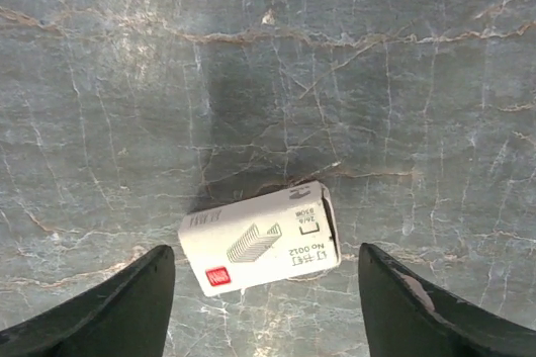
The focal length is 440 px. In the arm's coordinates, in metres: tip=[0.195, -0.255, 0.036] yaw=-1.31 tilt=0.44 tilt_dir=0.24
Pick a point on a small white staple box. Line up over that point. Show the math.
Small white staple box: pixel (258, 241)
Spot straight below the gripper: (264, 245)
Offset right in the image: about -0.002 m
Offset up in the image: about 0.001 m
Image right, in the arm's axes = (cos(yaw), sin(yaw)) = (cos(-1.31), sin(-1.31)) = (0.258, -0.966)
Image up, in the arm's axes = (-sin(yaw), cos(yaw)) = (0.966, 0.258)
Move = offset right * image right + offset up * image up = -0.002 * (0.258, -0.966) + 0.001 * (0.966, 0.258) = (0.000, 0.002) m
New position = tip + move = (0.195, -0.255) + (0.000, 0.002) = (0.195, -0.253) m
Distance to move = sqrt(0.000^2 + 0.002^2) = 0.002 m
Lined up before moving (within 0.02 m)? 0.002 < 0.02, so yes
